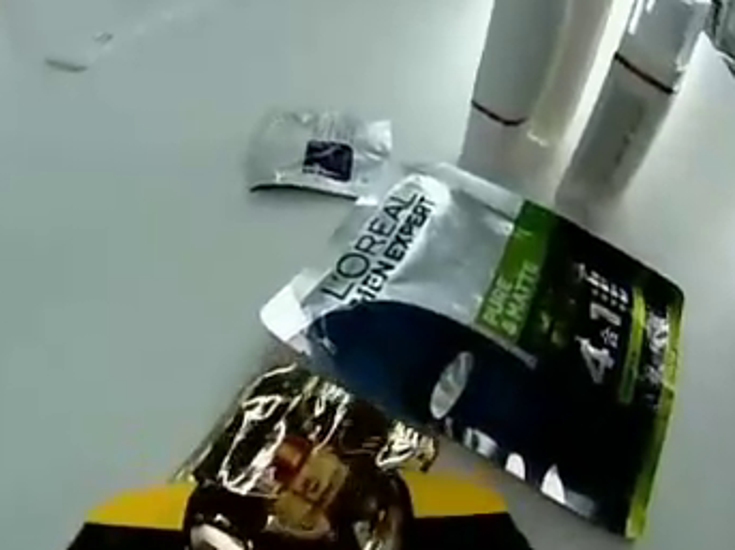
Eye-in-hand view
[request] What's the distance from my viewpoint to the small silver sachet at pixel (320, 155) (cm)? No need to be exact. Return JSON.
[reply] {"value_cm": 20}
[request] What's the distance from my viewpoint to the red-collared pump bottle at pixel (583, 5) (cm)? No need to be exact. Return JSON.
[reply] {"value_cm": 15}
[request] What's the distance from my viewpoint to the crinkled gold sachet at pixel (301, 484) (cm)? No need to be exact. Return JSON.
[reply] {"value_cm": 12}
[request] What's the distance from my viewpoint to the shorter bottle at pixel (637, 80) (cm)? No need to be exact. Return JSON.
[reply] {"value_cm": 14}
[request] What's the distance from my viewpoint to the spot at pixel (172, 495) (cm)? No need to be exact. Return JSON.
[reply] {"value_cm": 9}
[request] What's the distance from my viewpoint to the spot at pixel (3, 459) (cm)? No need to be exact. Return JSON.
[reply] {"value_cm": 11}
